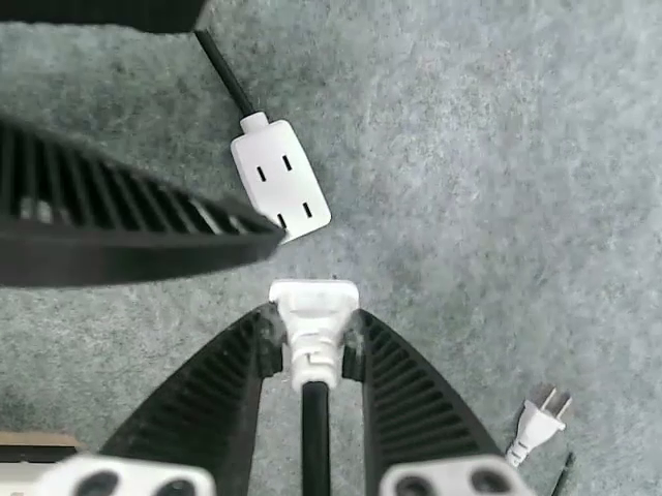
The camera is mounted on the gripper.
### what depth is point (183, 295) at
about 233 millimeters

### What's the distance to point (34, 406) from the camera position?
about 232 millimeters

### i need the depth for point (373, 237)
about 243 millimeters

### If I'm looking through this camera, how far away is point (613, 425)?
about 303 millimeters

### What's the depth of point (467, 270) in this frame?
about 257 millimeters

